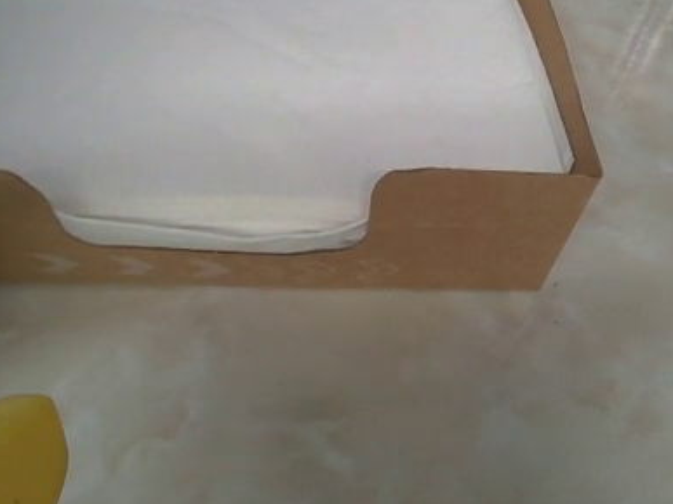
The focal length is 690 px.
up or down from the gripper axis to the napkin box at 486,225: down
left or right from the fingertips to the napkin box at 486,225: right
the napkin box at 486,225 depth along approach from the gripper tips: 10.2 centimeters
